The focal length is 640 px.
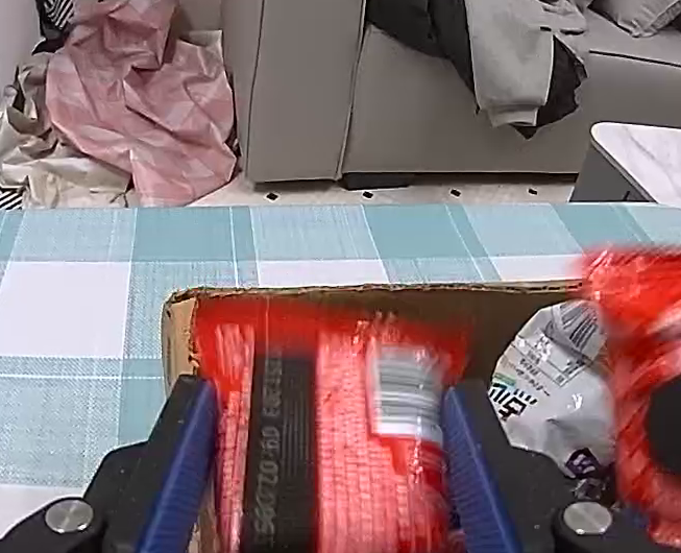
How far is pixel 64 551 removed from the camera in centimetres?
6.8

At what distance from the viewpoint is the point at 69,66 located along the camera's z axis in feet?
6.157

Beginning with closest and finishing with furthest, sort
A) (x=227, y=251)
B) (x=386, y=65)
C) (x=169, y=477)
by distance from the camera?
(x=169, y=477) < (x=227, y=251) < (x=386, y=65)

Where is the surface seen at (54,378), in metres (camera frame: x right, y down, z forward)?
(-0.181, 0.067, 0.377)

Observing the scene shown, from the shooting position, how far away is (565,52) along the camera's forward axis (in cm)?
151.1

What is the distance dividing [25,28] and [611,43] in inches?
75.08

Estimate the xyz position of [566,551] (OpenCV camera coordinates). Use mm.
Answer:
(28, 35, 72)

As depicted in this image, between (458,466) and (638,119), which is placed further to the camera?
(638,119)

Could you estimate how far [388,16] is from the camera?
137.6 centimetres

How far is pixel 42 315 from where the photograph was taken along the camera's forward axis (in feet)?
1.361

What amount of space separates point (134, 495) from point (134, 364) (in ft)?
1.088

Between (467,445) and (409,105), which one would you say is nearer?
(467,445)

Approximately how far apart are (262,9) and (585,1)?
1.093 meters

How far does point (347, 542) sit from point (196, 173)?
1.531 meters

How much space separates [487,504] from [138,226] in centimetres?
46.4

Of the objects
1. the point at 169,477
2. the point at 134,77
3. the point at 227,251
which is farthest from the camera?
the point at 134,77

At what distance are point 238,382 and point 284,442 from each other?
15 millimetres

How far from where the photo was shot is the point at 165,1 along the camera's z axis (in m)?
2.160

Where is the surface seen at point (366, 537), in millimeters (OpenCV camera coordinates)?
(5, 45, 105)

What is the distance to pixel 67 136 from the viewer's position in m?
1.568

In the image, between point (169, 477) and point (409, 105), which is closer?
point (169, 477)

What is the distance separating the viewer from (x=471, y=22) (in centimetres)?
139.4

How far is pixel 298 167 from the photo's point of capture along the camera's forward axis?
157.8cm
